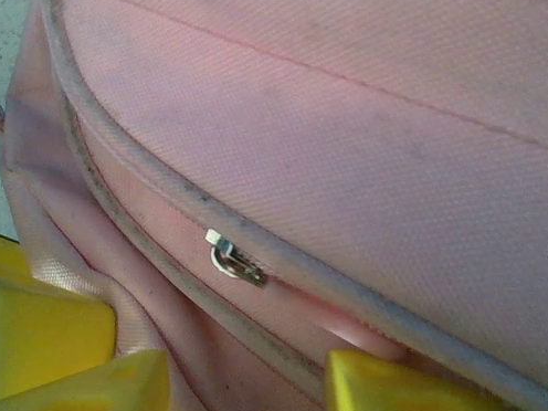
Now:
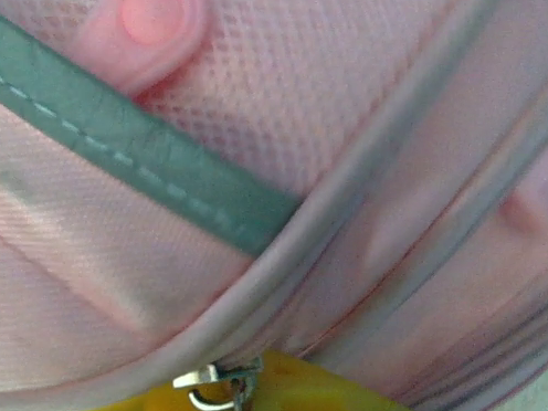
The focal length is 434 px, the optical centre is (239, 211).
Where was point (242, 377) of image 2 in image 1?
on the gripper
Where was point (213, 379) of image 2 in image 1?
moved
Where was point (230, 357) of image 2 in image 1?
moved
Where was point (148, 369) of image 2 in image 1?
moved
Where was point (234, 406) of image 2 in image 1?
on the gripper
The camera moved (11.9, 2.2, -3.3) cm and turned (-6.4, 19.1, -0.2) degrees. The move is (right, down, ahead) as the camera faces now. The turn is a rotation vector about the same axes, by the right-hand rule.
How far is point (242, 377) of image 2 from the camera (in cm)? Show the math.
In image 1: it moves with the camera, so can't triangulate
Estimated depth ≈ 7.4 cm
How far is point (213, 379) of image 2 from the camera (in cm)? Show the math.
In image 1: it moved, so can't triangulate
Estimated depth ≈ 7.2 cm
